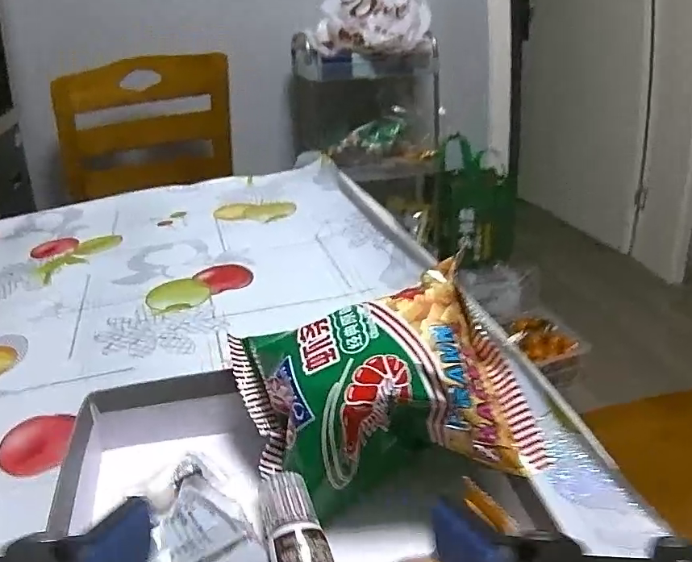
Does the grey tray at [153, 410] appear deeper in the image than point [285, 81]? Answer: no
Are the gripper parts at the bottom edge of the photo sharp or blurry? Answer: Blurry
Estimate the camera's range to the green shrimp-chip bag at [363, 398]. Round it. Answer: approximately 0.2 metres
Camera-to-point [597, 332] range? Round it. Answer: approximately 1.9 metres
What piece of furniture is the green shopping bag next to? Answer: A metal shelf rack
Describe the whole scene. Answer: A table with a fruit-patterned cover holds a shallow grey tray with a snack bag and a few small items in it. Behind the table are a wooden chair, a metal rack with bags on it and a green shopping bag on the floor. A pale door is on the right, and dark gripper parts show at the bottom edge.
